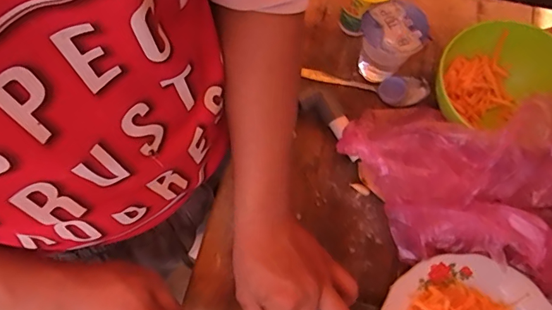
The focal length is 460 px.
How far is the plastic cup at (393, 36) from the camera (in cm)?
54.9
